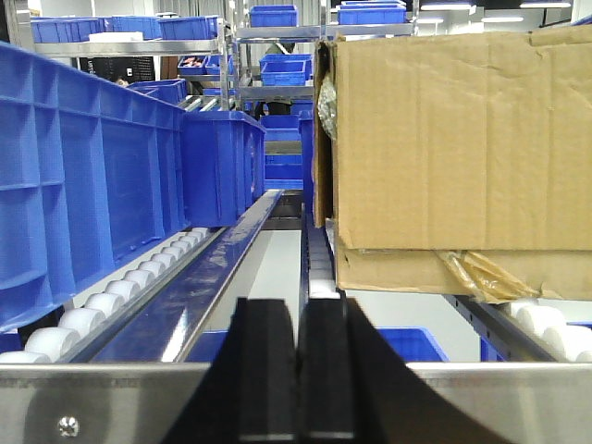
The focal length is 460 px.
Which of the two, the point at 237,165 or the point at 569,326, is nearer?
the point at 569,326

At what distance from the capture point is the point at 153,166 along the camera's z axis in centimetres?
50.7

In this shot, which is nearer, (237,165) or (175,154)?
(175,154)

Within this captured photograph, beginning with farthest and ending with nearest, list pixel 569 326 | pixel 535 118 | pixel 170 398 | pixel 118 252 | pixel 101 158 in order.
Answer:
pixel 118 252, pixel 101 158, pixel 535 118, pixel 569 326, pixel 170 398

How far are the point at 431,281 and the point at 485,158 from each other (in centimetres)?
9.9

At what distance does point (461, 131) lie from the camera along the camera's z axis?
335 millimetres

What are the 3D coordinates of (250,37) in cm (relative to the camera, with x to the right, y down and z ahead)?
(-25.3, -92.0, 256.4)

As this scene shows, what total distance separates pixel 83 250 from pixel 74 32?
275.3 centimetres

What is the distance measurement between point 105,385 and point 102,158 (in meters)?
0.22

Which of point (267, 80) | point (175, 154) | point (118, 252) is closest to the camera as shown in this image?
point (118, 252)

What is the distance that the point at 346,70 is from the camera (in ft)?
1.12

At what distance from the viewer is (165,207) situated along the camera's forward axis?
544 mm

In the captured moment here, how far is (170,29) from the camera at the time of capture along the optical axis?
259.0cm

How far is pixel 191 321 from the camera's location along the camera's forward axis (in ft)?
0.82

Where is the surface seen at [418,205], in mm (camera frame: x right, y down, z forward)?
(90, 1, 342)

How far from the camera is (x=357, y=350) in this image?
88mm

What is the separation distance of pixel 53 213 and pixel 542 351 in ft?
1.07

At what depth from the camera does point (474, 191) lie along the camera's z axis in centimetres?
33.7

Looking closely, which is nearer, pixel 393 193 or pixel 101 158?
pixel 393 193

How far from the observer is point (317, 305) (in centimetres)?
10.5

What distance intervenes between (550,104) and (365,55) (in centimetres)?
13.2

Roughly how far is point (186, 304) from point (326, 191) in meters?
0.16

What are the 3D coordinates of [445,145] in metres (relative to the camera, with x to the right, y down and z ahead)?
(0.107, -0.043, 0.337)
